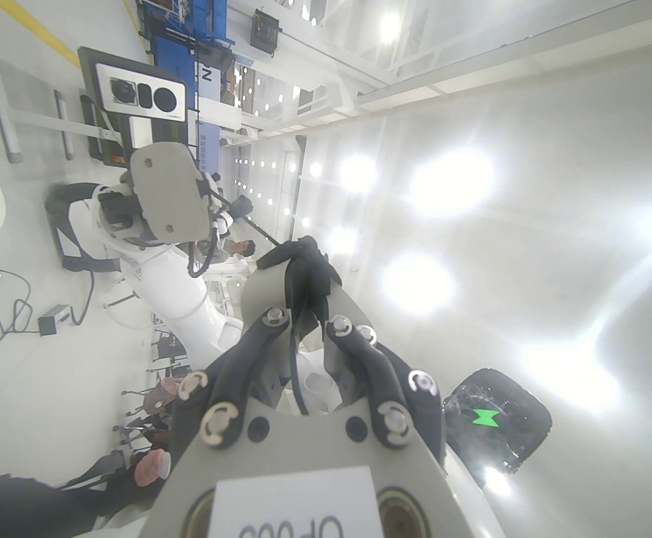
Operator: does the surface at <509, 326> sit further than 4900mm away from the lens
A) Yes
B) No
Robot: B
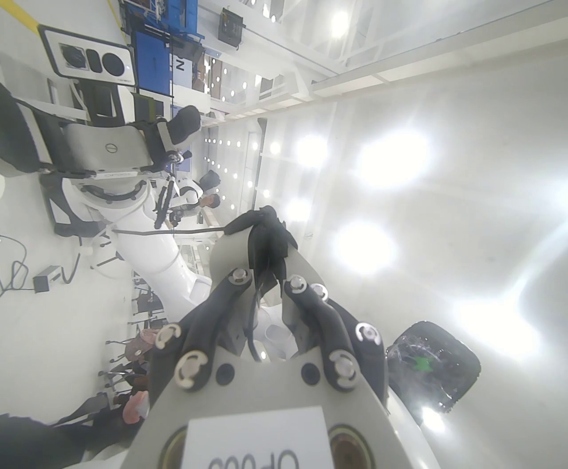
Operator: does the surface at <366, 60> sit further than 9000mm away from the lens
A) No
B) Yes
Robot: A
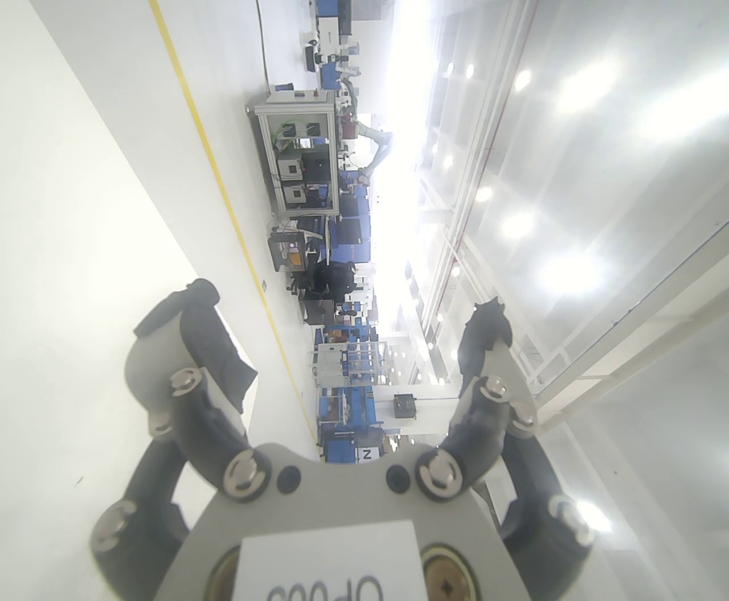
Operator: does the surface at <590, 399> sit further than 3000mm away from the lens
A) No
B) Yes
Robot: B
